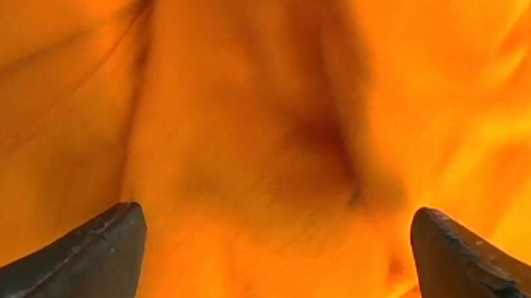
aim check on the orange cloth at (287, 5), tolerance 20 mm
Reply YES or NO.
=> NO.
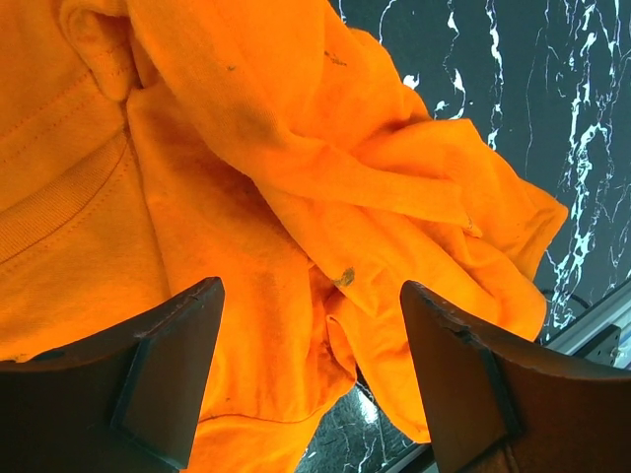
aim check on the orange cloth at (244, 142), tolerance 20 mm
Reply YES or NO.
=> NO.
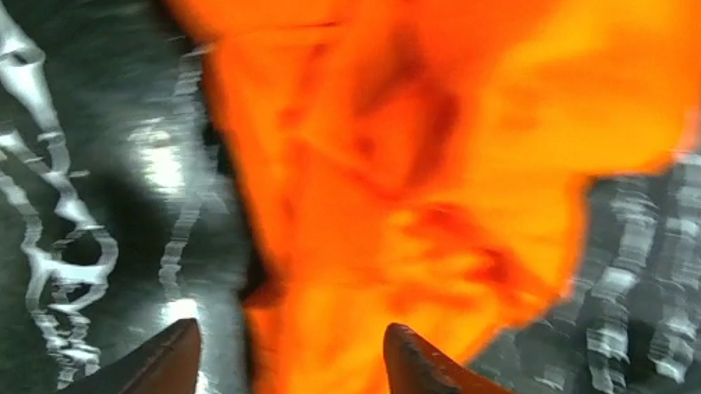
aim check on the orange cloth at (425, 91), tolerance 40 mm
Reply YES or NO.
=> NO.
